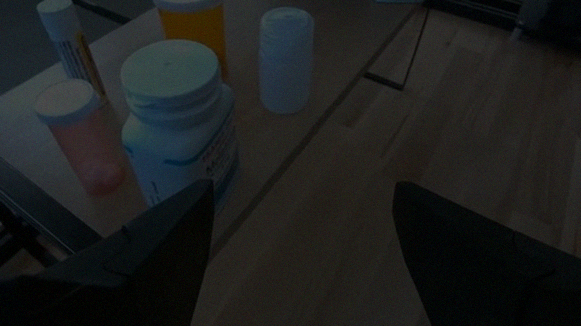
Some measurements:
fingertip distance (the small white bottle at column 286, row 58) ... 5.2 inches.
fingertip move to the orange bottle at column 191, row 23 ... Left by 2.5 inches / up by 1.4 inches / forward by 6.1 inches.
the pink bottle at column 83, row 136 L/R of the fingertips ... Left.
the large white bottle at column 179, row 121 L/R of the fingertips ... Left.
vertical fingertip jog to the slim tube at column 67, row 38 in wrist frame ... Up by 1.2 inches.
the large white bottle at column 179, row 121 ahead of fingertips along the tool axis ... 1.9 inches.
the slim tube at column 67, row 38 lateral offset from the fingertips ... Left by 5.1 inches.
